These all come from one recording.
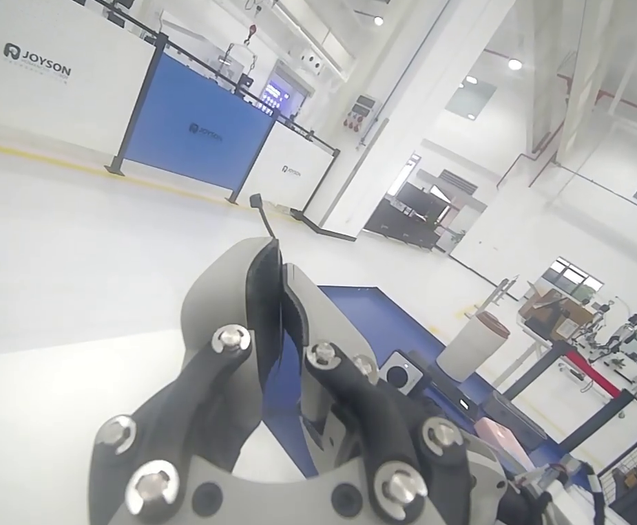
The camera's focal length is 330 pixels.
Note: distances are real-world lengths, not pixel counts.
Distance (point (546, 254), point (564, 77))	3.60 metres
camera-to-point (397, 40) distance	4.23 metres
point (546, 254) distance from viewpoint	7.52 metres
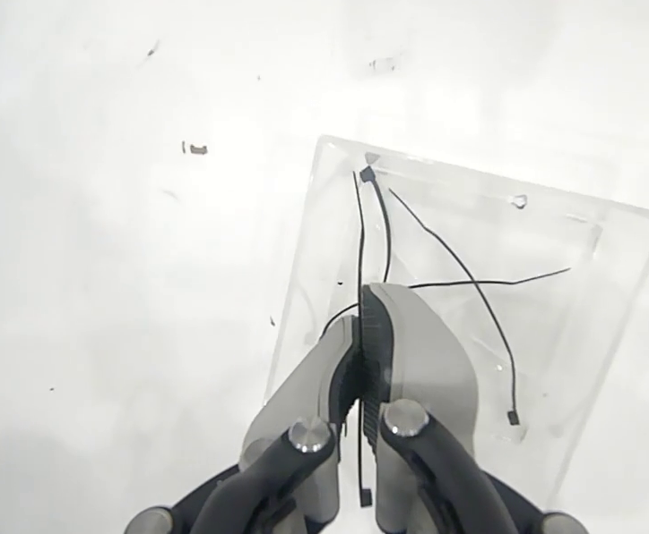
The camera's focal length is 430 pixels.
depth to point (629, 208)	0.14 metres
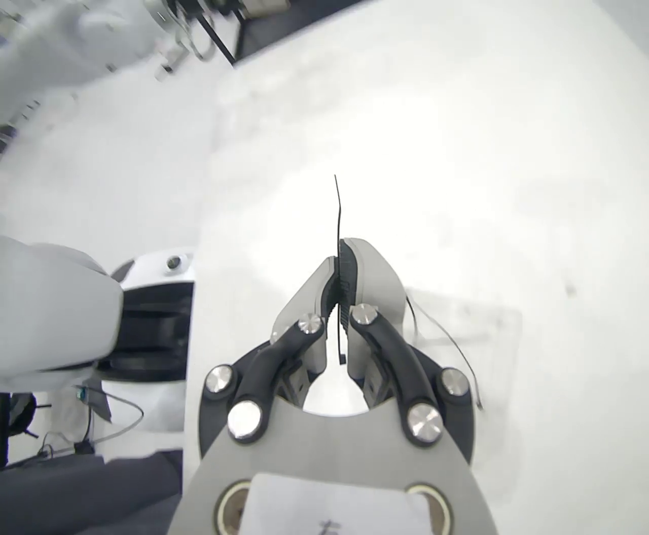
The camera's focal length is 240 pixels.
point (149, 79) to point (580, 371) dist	3.21 metres
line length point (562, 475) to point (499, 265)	0.17 metres
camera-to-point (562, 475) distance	0.16 metres
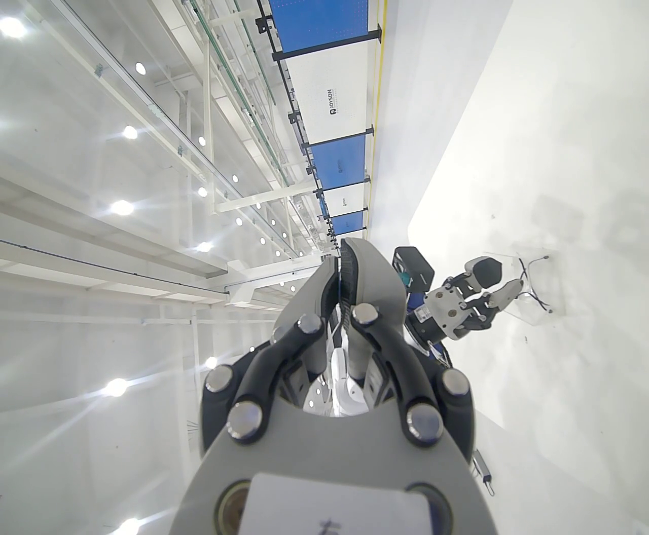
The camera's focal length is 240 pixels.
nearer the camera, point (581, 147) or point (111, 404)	point (581, 147)
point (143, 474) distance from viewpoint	3.21 metres
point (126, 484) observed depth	2.97 metres
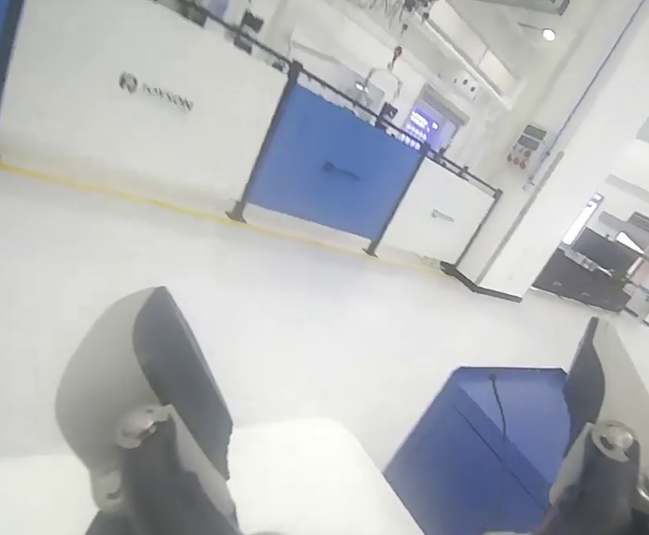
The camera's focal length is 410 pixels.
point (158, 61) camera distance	2.56 metres
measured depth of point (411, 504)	0.59 metres
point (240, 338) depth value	1.91 metres
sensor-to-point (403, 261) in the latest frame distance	4.45 metres
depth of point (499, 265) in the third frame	0.22 metres
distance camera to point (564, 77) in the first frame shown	6.82 metres
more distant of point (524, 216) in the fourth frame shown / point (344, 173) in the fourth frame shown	point (344, 173) in the fourth frame shown
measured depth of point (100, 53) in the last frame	2.43 metres
